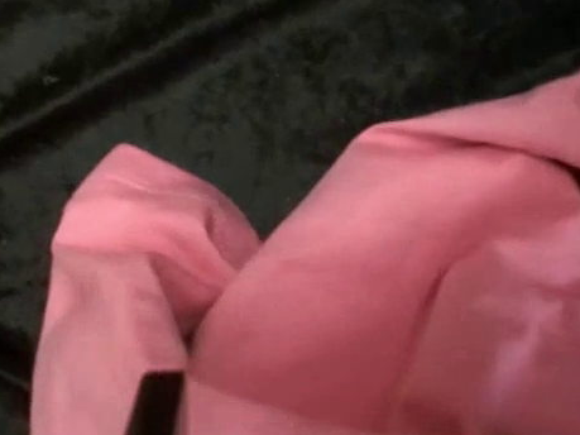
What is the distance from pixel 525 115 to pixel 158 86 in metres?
0.113

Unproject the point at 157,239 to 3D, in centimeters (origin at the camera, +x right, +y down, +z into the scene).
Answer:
(-3.8, 0.6, 26.4)

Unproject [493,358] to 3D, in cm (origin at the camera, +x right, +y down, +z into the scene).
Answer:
(5.0, 3.5, 22.8)

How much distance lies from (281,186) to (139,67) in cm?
5.8

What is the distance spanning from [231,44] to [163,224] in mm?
65

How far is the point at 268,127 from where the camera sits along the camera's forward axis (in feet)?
0.968

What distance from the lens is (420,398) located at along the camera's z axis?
229mm

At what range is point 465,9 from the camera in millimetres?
286

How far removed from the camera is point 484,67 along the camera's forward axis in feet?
0.944

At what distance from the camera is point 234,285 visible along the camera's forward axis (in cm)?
25.5

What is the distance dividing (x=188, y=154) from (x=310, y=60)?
0.049 meters

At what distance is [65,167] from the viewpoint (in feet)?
0.988

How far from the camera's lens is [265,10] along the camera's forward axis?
29.0cm

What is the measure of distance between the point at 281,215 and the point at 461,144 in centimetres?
6.4

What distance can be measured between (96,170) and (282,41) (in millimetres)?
71

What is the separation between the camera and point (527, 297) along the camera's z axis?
0.239 m

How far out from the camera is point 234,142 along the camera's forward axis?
0.296m

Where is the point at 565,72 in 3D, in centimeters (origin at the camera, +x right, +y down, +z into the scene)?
(8.3, -4.3, 28.7)
